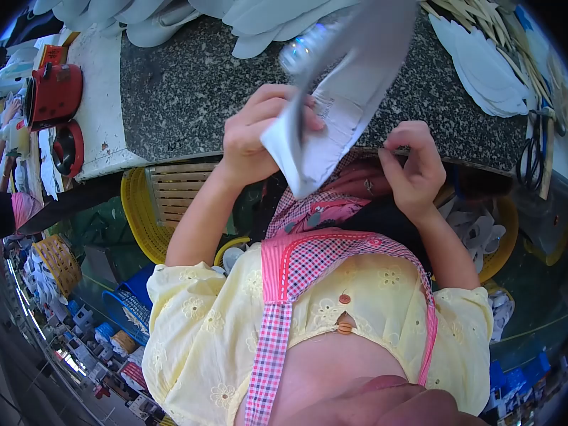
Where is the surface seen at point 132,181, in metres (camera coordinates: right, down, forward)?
(-0.813, -0.187, 0.959)

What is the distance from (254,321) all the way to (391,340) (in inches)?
5.40

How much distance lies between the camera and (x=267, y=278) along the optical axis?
0.219 meters

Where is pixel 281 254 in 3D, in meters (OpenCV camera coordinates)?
(-0.003, 0.047, 0.244)

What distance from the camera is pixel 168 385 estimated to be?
0.134 m

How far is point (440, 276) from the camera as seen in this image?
257 millimetres

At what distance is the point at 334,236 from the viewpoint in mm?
276

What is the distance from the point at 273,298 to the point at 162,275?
15.0cm

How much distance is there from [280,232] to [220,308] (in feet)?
0.725

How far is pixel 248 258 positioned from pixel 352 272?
0.130 metres

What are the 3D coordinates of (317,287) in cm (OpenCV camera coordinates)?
(3.7, 8.2, 22.9)

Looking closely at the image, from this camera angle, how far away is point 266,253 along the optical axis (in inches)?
9.76

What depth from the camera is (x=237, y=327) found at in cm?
18.2

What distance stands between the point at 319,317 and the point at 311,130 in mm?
177

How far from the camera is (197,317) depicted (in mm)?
193

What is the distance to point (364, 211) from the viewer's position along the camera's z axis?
0.387 meters

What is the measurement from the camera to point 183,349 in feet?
0.515
